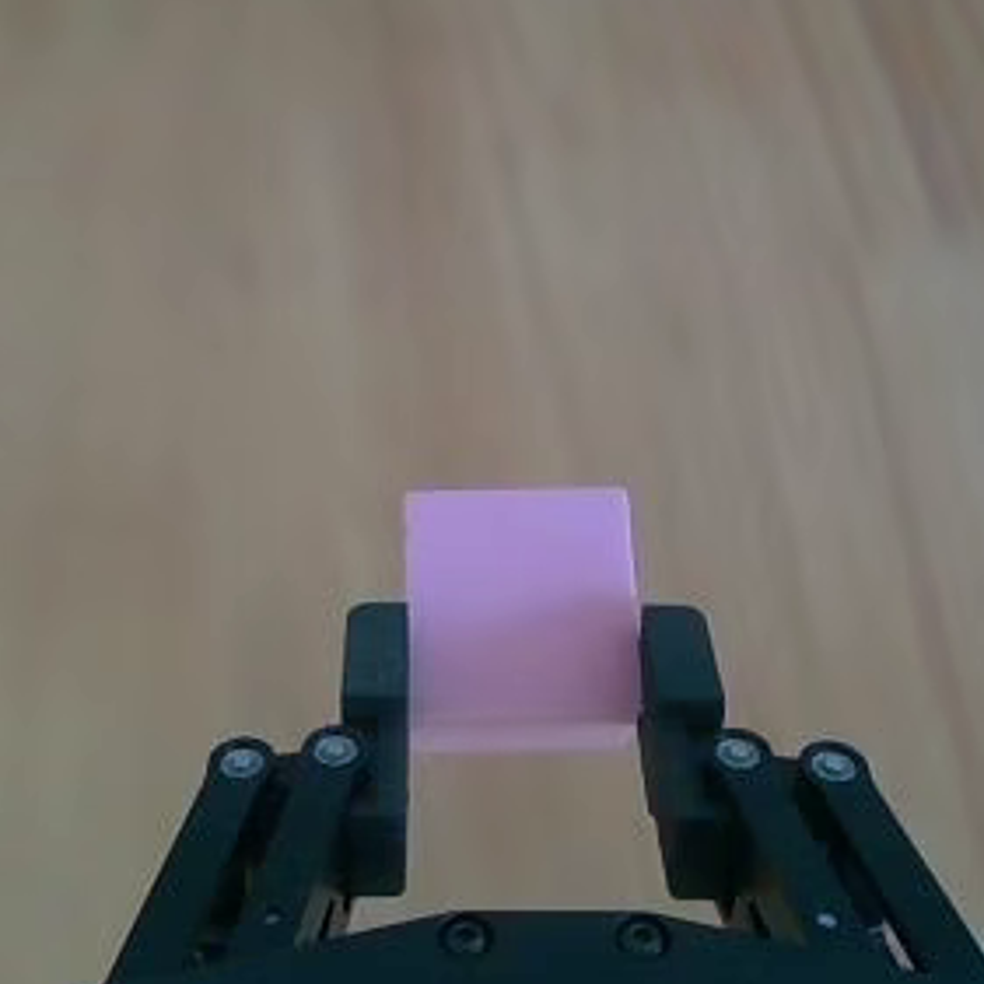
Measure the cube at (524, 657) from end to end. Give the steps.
Real span: about 3.3 cm
Opposite edges: (519, 488), (527, 751)
Span in the image = sqrt((527 - 519)^2 + (751 - 488)^2) = 263 px
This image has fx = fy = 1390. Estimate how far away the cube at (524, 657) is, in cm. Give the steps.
Depth = focal length * real span / span in the image = 1390 * 3.3 / 263 = 17.4 cm
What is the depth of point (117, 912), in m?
0.216
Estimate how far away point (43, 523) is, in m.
0.252
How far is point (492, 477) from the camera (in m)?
0.255
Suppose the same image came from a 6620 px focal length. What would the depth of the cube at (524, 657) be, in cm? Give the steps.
Depth = focal length * real span / span in the image = 6620 * 3.3 / 263 = 83.1 cm
